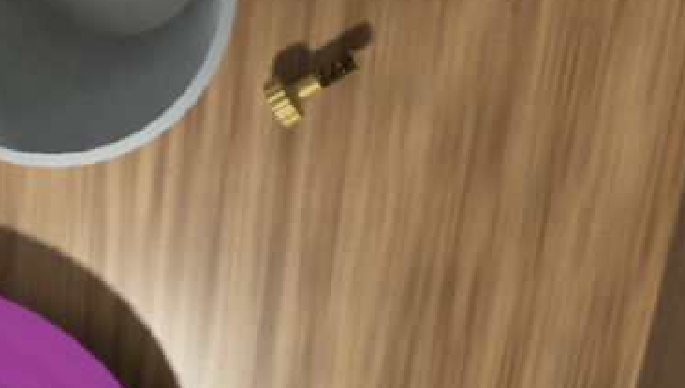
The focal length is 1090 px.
<question>What's the distance from my viewpoint to the bolt at (307, 87)? No need to be exact. Say it as you would aloud.</question>
<answer>Twelve inches</answer>
<question>depth of pixel (235, 118)
No need to be exact. Say it as you would aloud.</question>
<answer>Thirteen inches</answer>
<question>What's the depth of pixel (360, 217) in this frame? No need to be exact. Say it as you would aloud.</question>
<answer>Thirteen inches</answer>
<question>At what distance from the camera does pixel (480, 274) appear? No need to be exact. Say it as you would aloud.</question>
<answer>Thirteen inches</answer>
<question>Could you estimate how far pixel (529, 70) is from the camera? No need to be exact. Say it as you would aloud.</question>
<answer>Twelve inches</answer>
